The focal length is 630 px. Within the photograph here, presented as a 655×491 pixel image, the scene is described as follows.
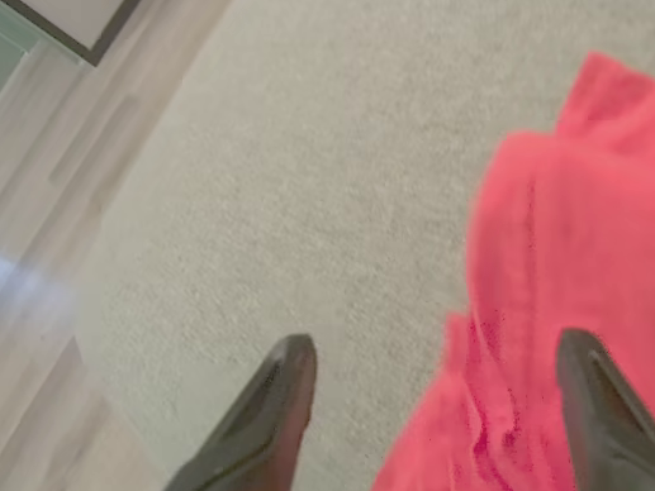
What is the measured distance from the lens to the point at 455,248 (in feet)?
0.70

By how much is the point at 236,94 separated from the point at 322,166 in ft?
0.52

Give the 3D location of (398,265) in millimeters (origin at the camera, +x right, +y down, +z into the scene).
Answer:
(27, 7, 234)

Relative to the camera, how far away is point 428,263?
8.73 inches

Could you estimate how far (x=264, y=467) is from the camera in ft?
0.28

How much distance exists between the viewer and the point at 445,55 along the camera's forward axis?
27.0 centimetres

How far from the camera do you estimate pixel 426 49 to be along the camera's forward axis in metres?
0.28

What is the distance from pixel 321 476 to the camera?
8.81 inches

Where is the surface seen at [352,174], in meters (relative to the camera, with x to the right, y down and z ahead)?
(0.012, -0.032, 0.283)

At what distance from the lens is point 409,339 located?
0.21m

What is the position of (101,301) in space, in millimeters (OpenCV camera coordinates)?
(-157, 41, 466)

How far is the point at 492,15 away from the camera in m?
0.26

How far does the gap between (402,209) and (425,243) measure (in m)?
0.02

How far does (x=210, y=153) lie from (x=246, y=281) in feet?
0.44

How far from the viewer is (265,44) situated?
1.451ft
